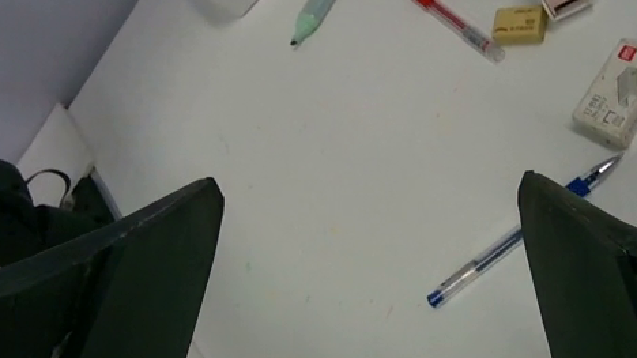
Which side of the gripper, right or left, faces away from the yellow eraser in the camera image?

left

To slide the yellow eraser away from the centre of the photo, which side of it should I push, right or left?

left

